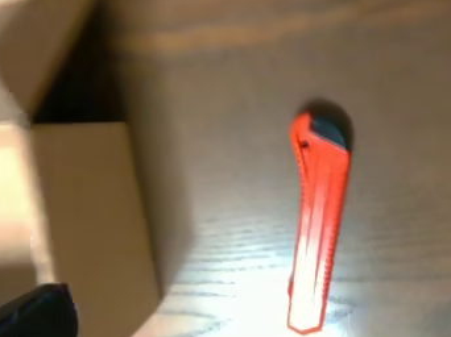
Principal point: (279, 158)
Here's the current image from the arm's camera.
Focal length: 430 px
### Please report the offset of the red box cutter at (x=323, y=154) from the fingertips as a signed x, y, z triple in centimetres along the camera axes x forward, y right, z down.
[16.2, 2.7, -3.7]

